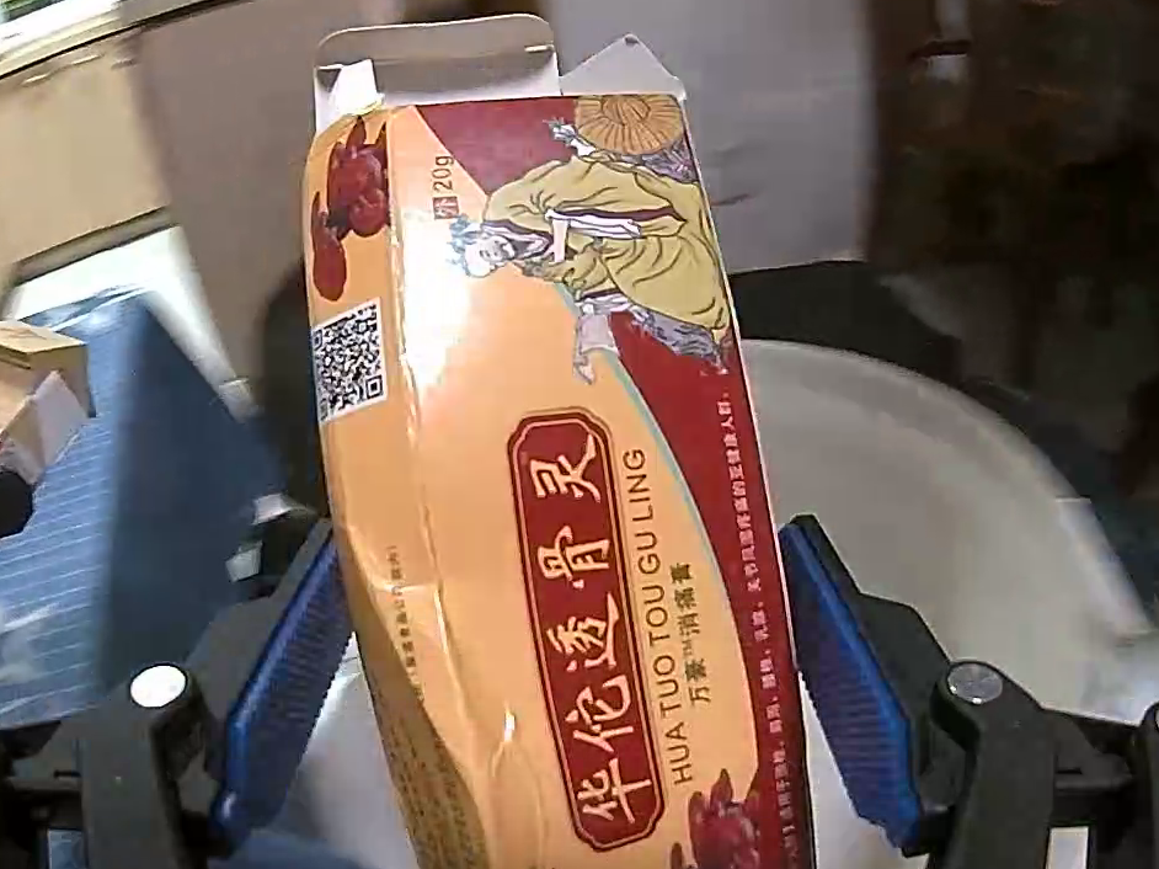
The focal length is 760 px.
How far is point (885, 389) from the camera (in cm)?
28.2
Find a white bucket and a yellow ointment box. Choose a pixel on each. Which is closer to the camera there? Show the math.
White bucket: pixel (993, 523), depth: about 24.4 cm
Yellow ointment box: pixel (550, 523), depth: about 9.5 cm
Comparison: 9.5 < 24.4
Answer: yellow ointment box
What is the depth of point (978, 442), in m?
0.25
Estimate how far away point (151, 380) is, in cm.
52.8
